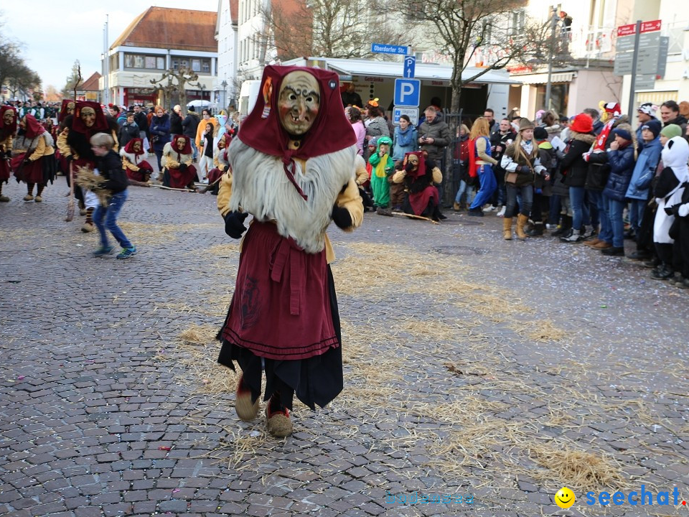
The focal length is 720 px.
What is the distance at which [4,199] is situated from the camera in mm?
14119

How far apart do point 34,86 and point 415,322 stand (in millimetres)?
64903

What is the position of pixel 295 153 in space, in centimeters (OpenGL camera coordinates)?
(-27, 58, -393)

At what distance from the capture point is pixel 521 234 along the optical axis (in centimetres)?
1179

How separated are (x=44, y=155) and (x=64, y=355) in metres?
9.25

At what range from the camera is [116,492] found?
351cm

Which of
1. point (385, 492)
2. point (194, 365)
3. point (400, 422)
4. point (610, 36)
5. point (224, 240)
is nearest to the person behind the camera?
point (385, 492)

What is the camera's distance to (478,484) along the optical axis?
3.75m

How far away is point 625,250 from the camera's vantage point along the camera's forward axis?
1103cm

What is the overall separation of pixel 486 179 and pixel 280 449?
431 inches

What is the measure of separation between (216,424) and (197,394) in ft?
1.71

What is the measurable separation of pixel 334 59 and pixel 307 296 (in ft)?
71.0

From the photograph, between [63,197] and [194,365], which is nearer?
[194,365]

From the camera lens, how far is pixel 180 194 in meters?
16.9

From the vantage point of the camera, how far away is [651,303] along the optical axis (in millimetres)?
7915

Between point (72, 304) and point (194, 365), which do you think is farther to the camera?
point (72, 304)

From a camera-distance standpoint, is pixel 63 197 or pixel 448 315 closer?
pixel 448 315

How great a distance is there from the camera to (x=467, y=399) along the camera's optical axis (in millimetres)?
4892

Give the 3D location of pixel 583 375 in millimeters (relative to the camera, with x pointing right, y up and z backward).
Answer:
(1820, -892, -5489)

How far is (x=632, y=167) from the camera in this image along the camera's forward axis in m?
10.1

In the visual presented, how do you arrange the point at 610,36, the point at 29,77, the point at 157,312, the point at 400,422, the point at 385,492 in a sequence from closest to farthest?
the point at 385,492
the point at 400,422
the point at 157,312
the point at 610,36
the point at 29,77

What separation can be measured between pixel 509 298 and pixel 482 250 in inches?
116

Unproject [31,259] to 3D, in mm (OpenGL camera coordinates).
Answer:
(-3954, -14, -9028)
